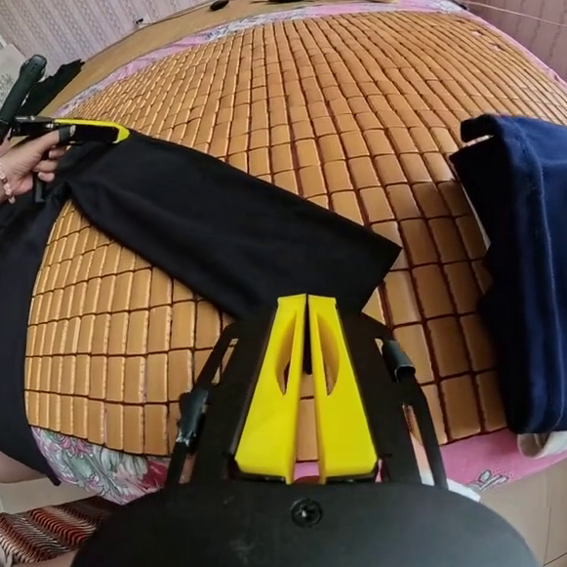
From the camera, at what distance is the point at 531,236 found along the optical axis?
0.331 feet

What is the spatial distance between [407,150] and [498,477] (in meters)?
0.279

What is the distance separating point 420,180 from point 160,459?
0.990 feet

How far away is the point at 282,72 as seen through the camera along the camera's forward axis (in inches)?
13.41

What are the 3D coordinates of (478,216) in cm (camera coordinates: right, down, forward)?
(14.7, -5.3, 17.1)

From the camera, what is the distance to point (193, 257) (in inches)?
8.73

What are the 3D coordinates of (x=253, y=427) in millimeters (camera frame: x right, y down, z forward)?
(-8, 37, 64)

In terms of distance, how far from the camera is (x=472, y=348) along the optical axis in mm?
143

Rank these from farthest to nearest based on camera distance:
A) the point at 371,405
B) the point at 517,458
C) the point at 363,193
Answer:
the point at 363,193
the point at 517,458
the point at 371,405

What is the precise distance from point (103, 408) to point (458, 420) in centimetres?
26.9

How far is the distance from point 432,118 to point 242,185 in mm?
213

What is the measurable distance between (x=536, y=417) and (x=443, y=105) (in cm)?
31.9

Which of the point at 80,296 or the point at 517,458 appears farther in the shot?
the point at 80,296

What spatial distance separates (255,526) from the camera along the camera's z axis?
1.55 inches

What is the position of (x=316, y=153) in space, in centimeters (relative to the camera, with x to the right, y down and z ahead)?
(2.9, -12.2, 24.0)

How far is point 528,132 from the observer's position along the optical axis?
0.352 feet

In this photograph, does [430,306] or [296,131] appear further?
[296,131]

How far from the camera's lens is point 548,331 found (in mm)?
90

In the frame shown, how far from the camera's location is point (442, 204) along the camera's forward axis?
188mm

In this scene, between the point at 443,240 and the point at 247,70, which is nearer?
the point at 443,240

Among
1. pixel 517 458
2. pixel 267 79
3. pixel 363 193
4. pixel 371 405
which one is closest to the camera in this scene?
pixel 371 405

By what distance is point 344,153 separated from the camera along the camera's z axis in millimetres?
234

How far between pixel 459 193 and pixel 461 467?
20.6 cm
